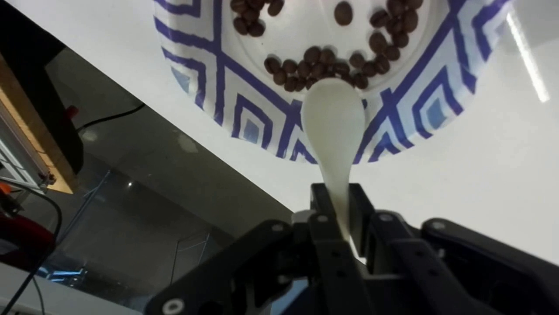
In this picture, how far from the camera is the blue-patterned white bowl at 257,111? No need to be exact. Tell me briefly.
About 20 centimetres from the camera.
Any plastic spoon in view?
Yes.
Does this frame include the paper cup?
No.
